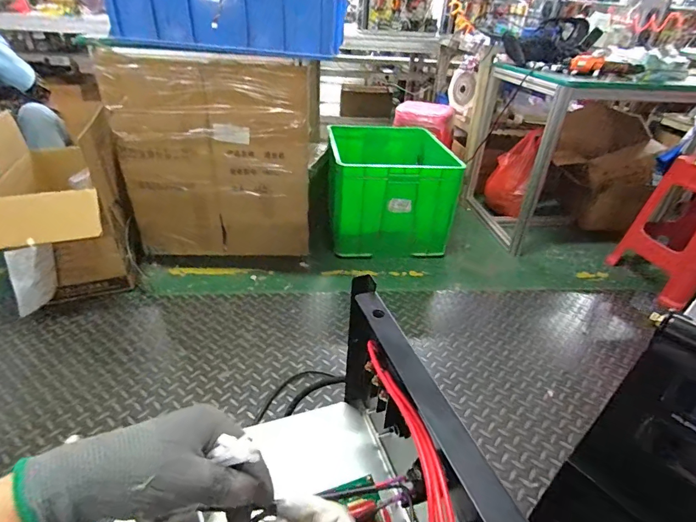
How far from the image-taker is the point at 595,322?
1.324 metres

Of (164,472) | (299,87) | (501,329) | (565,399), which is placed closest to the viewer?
(164,472)

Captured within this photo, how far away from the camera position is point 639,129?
1.727 meters

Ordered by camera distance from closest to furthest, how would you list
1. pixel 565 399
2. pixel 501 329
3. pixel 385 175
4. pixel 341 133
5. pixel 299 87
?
pixel 565 399 < pixel 299 87 < pixel 501 329 < pixel 385 175 < pixel 341 133

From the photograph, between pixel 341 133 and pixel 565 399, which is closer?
pixel 565 399

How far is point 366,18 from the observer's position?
2.486 meters

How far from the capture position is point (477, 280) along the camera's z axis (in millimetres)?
1478

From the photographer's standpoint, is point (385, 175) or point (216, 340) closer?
point (216, 340)

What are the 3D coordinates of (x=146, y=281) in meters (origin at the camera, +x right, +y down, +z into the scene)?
(-0.712, 0.071, 1.353)

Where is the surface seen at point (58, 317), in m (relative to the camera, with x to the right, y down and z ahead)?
(-0.913, 0.179, 1.204)

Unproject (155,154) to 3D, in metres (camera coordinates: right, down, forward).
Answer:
(-0.629, -0.348, 1.246)

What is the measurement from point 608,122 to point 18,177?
2479 millimetres

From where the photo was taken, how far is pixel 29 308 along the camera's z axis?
1.142m

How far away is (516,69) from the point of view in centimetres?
164.3

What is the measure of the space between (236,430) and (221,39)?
1.026 metres

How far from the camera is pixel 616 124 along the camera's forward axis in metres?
1.830

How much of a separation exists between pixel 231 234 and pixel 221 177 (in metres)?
0.213

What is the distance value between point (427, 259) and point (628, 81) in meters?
0.949

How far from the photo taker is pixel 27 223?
3.471 ft

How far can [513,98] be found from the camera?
2140 mm

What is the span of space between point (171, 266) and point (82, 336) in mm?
396

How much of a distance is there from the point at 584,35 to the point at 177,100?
1728 millimetres

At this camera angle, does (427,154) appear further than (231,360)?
Yes
